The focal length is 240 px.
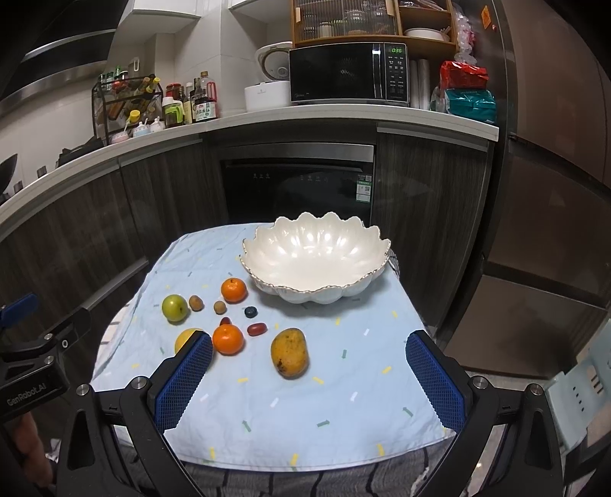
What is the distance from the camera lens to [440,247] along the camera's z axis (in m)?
0.638

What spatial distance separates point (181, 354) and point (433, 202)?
0.675m

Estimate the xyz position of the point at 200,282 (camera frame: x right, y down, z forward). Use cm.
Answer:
(-22.7, 4.1, 45.6)

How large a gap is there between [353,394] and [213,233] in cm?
56.2

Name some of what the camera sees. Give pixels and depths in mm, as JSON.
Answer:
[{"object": "empty scalloped white ceramic bowl", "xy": [316, 263], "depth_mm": 495}, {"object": "nearby yellow-orange mango", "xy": [290, 353], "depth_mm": 278}, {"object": "blue-clothed bench", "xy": [343, 382], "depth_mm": 270}]

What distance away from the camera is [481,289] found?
0.517 meters

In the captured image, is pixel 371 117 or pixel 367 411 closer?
pixel 367 411

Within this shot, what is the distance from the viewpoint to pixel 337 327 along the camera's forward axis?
0.352 meters

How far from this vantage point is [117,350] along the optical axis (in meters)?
0.288

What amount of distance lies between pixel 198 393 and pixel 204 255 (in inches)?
14.40

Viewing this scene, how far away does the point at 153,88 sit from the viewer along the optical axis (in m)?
0.698

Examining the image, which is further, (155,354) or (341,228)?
(341,228)

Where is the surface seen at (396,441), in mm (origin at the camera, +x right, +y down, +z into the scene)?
(97, 199, 195)

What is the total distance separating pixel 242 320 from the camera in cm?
37.1

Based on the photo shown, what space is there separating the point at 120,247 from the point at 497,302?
44.84 inches

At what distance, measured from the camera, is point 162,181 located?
0.652 meters

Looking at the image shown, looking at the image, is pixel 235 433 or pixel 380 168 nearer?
pixel 235 433

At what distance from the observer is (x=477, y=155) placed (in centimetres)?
45.2
